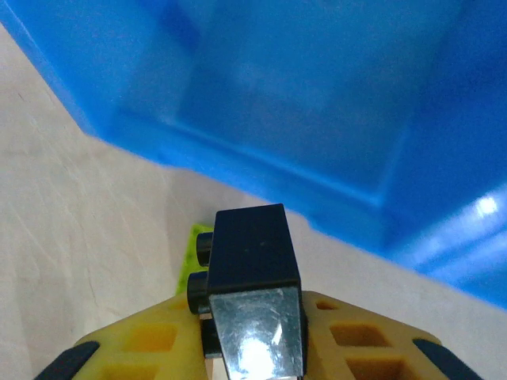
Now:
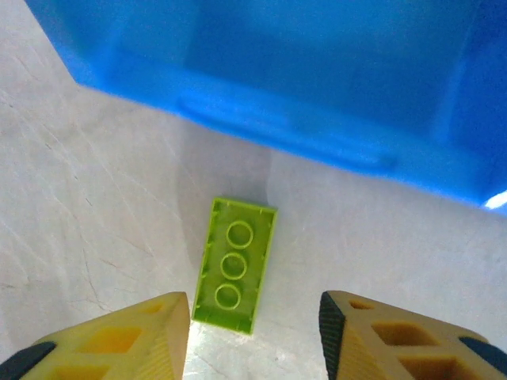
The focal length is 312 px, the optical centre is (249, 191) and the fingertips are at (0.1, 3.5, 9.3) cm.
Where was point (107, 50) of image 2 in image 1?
[108, 111]
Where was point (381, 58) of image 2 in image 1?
[341, 121]
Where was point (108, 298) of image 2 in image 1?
[103, 298]
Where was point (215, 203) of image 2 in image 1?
[194, 229]
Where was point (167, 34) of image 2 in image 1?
[161, 91]
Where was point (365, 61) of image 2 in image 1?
[327, 123]
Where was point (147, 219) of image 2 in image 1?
[140, 234]
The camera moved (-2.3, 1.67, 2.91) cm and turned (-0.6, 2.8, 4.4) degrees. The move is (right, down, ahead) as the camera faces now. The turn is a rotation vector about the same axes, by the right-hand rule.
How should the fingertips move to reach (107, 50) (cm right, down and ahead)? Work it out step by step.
In image 1: (108, 111)
Lens distortion: small
Without the rotation = (108, 111) rotated by (0.6, -2.8, -4.4) degrees = (83, 117)
Parallax in y = 117 − 50 = 67 px
Pixels from centre = 117 − 191 = -74 px
Depth = (focal length × move down − pixels from centre × move ahead) ÷ parallax = (312 × 1.67 − (-74) × 2.91) ÷ 67 = (521.04 − (-215.34)) ÷ 67 = 736.38 ÷ 67 = 11.0 cm
Right of the camera = (x − centre x) × depth ÷ focal length = (107 − 249) × 11.0 ÷ 312 = -5.0 cm
Down from the camera = (y − centre y) × depth ÷ focal length = (50 − 191) × 11.0 ÷ 312 = -5.0 cm
Offset = (right, down, depth) − fingertips = (-5.0, -5.0, 11.0) − (0.1, 3.5, 9.3) = (-5.1, -8.5, 1.7) cm
Between the fingers? no
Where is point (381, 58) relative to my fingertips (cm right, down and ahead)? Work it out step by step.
In image 1: (341, 121)
Lens distortion: small
Without the rotation = (341, 121) rotated by (0.6, -2.8, -4.4) degrees = (319, 112)
Parallax in x = 319 − 381 = -62 px
Pixels from centre = 319 − 249 = 70 px
Depth = (focal length × move right − pixels from centre × move ahead) ÷ parallax = (312 × (-2.3) − 70 × 2.91) ÷ (-62) = (-717.6 − 203.7) ÷ (-62) = -921.3 ÷ (-62) = 14.9 cm
Right of the camera = (x − centre x) × depth ÷ focal length = (381 − 249) × 14.9 ÷ 312 = 6.3 cm
Down from the camera = (y − centre y) × depth ÷ focal length = (58 − 191) × 14.9 ÷ 312 = -6.4 cm
Offset = (right, down, depth) − fingertips = (6.3, -6.4, 14.9) − (0.1, 3.5, 9.3) = (6.2, -9.9, 5.6) cm
Between the fingers? no
